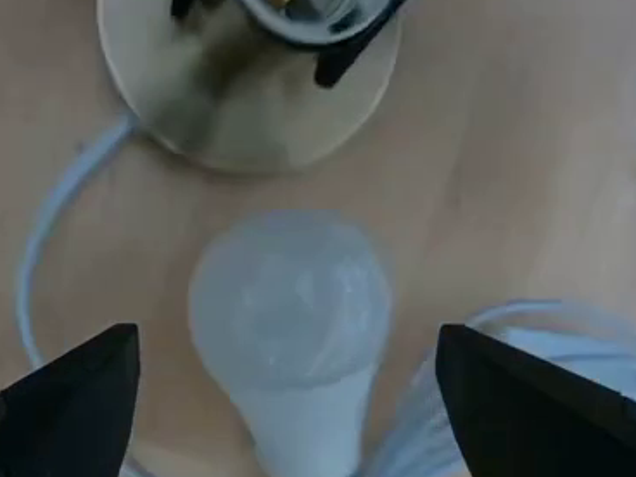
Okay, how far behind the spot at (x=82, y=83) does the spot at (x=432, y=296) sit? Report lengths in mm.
38 millimetres
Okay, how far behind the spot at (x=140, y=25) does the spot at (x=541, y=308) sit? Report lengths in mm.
46 millimetres
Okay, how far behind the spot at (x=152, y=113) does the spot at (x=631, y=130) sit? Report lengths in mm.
64 millimetres
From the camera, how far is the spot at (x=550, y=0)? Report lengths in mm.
241 millimetres
